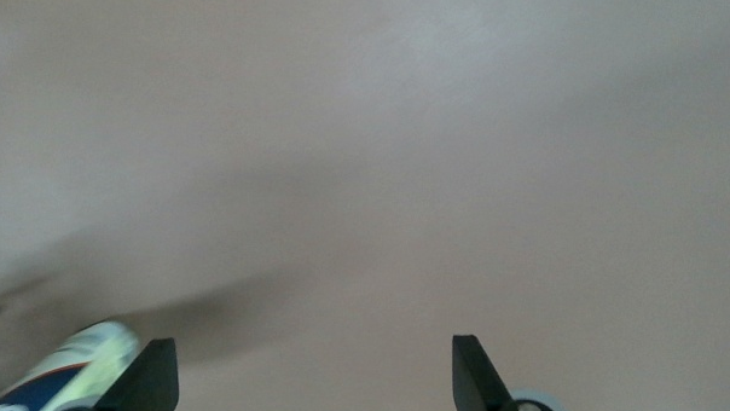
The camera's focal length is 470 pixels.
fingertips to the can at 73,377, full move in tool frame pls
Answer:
left 223 millimetres, down 142 millimetres and forward 223 millimetres
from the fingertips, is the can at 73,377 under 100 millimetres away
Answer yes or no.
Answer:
no
